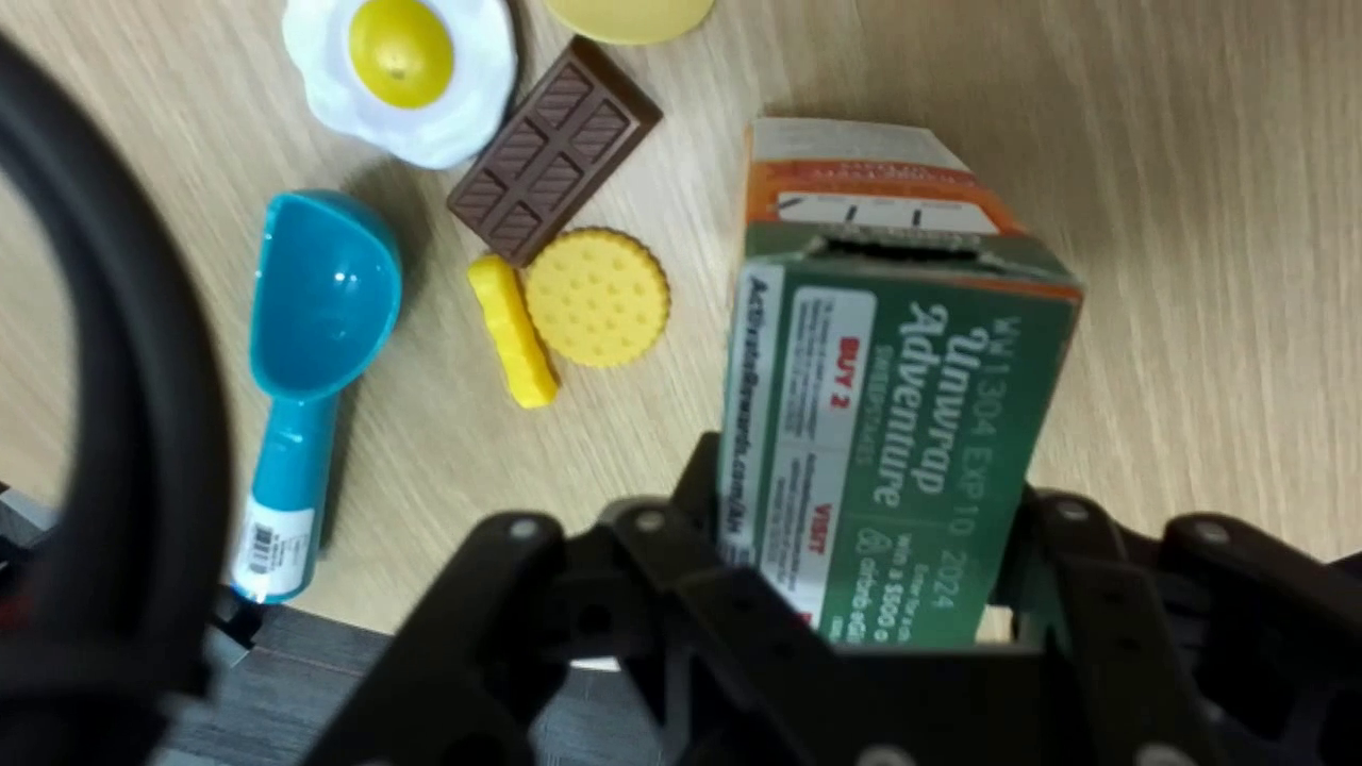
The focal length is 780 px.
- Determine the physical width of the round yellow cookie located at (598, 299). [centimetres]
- 4.7 centimetres
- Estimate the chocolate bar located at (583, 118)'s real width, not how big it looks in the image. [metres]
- 0.031 metres
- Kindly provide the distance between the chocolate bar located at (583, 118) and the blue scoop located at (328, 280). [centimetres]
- 9.9 centimetres
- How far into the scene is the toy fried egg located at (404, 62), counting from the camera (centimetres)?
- 22.0 centimetres
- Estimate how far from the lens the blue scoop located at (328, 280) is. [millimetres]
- 249 millimetres
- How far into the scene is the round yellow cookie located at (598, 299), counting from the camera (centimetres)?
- 25.3 centimetres
